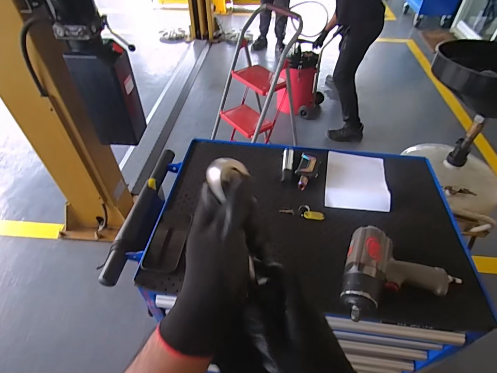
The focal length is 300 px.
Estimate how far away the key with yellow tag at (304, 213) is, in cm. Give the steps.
Edge pixels: (280, 208), (324, 219)
Actual span ≈ 10.4 cm
Apparent span = √((324 - 280)² + (219 - 208)²) = 45 px
Depth = focal length · actual span / apparent span = 300 · 10.4 / 45 = 69.3 cm
